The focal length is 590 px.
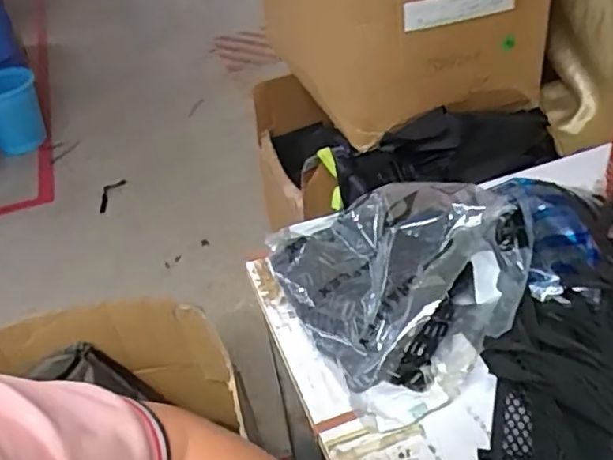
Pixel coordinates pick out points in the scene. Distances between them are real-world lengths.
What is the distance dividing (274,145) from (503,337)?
113.6cm

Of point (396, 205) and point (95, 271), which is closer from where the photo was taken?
point (396, 205)

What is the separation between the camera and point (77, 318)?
1.008 metres

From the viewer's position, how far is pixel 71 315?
1011 mm

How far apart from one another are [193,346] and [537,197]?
599 mm

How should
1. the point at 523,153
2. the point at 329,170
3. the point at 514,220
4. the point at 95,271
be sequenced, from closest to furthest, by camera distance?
the point at 514,220, the point at 523,153, the point at 329,170, the point at 95,271

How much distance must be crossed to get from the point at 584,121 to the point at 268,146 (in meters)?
0.752

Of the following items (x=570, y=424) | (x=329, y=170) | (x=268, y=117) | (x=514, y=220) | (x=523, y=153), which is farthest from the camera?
(x=268, y=117)

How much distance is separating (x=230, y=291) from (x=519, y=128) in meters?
0.920

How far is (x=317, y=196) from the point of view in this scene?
1.243 m

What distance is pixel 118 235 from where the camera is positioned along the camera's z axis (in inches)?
77.99

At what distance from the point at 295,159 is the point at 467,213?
107.0 centimetres

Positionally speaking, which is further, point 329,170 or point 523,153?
point 329,170

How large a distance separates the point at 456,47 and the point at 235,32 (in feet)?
6.369

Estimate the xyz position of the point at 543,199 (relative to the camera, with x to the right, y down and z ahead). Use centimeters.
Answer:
(27.0, -3.5, 67.6)

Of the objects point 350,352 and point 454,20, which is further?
point 454,20

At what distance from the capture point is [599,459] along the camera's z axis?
0.478 m

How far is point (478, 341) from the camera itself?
0.577m

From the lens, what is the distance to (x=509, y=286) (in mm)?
602

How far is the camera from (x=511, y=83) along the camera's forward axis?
44.45 inches

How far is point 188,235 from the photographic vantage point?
194.2 cm

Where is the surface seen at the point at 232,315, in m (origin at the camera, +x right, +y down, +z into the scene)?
(-0.206, 0.240, 1.658)

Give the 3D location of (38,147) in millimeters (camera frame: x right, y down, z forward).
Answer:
(-1034, -318, 2287)
